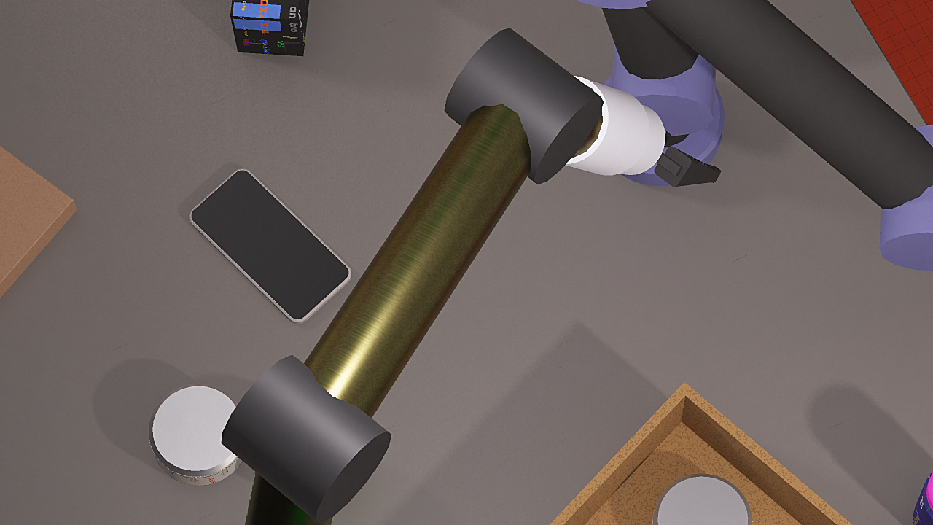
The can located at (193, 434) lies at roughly 2.70 meters from the camera.
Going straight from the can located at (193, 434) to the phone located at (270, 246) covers 0.20 meters.
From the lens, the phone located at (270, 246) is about 2.79 meters away.
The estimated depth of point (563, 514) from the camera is 2.62 meters.
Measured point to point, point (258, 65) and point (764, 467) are 0.61 meters apart.
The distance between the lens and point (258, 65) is 2.86 meters.
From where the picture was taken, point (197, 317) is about 2.77 meters away.
